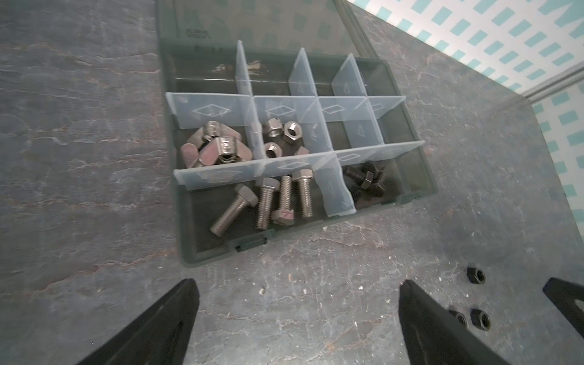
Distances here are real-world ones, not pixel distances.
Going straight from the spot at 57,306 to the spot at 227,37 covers 31 cm.
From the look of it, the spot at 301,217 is 23 cm from the camera.
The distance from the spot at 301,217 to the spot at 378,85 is 23 cm.
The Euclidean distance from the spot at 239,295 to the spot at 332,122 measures 23 cm.
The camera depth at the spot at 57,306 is 15 cm.
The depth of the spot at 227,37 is 28 cm.
